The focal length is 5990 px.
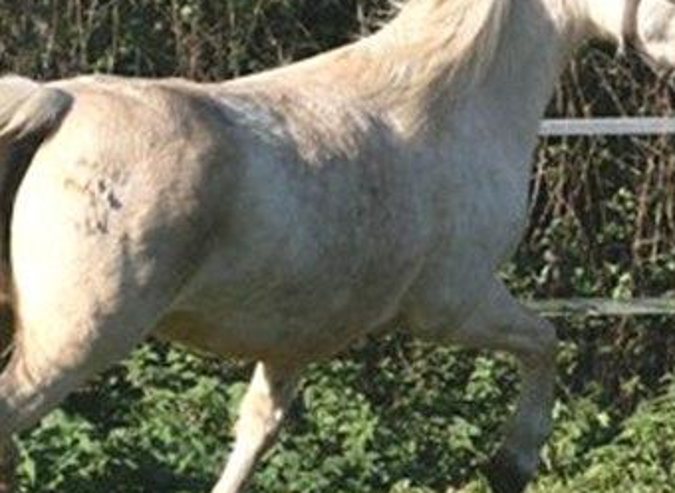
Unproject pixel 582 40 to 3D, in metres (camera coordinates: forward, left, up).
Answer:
(18.18, -0.74, 0.62)

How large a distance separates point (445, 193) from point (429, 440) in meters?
3.63

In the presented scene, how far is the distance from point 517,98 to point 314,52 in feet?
14.9

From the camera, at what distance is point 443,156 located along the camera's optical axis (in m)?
17.2

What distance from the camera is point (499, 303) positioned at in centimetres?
1740

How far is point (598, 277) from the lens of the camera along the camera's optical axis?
21833 millimetres

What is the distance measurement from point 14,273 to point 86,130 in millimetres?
428

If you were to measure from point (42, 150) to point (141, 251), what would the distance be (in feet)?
1.41

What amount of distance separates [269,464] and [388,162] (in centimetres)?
348

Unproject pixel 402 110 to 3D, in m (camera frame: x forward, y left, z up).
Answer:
(17.14, -0.18, 0.39)

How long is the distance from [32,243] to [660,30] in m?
3.15

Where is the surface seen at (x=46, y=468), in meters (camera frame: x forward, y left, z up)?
(19.57, 0.95, -0.72)

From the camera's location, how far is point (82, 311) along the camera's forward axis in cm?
1532

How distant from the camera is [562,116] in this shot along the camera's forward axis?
873 inches

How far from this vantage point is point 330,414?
20447 millimetres

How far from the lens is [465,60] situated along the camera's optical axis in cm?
1753

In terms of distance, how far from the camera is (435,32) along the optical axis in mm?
17595

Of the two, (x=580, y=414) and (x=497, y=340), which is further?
(x=580, y=414)

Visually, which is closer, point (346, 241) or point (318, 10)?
point (346, 241)

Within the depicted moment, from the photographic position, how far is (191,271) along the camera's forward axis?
51.7ft

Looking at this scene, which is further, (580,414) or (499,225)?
(580,414)
